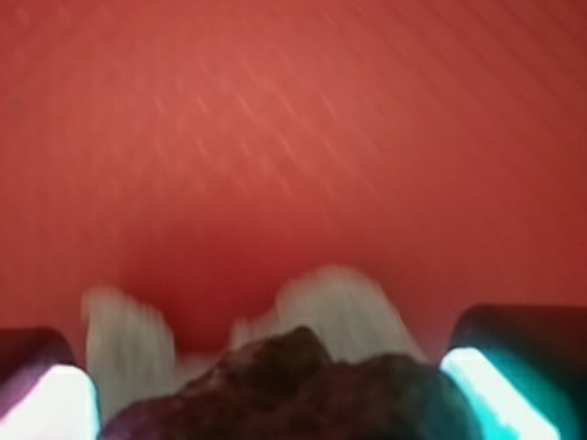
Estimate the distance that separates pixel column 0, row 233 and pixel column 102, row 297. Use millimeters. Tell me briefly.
Going straight from pixel column 0, row 233 to pixel column 102, row 297 covers 37 mm.

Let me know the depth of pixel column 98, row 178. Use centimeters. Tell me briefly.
The camera sees pixel column 98, row 178 at a depth of 16.4 cm.

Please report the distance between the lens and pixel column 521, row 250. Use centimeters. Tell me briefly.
The range from the camera to pixel column 521, row 250 is 18.2 cm.

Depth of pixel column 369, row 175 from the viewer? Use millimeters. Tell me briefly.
From where the picture was taken, pixel column 369, row 175 is about 174 mm away.

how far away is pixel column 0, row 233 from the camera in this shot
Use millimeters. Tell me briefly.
Relative to the camera, pixel column 0, row 233 sits at a depth of 163 mm.

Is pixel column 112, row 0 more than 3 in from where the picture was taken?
Yes

